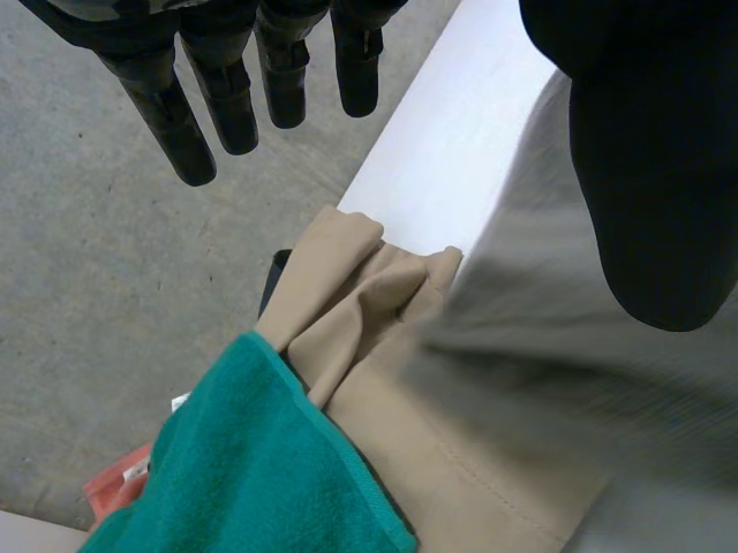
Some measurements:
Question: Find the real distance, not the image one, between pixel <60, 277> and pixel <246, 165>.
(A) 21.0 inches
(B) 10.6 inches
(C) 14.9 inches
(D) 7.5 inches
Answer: B

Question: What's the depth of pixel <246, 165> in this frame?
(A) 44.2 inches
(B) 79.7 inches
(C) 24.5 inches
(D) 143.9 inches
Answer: C

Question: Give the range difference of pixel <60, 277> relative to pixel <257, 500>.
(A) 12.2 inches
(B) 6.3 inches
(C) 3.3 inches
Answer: A

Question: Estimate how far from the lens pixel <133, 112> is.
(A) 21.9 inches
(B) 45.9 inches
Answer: A

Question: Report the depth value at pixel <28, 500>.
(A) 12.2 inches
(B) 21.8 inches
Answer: B

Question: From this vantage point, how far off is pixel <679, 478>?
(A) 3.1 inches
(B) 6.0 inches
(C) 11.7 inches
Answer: B

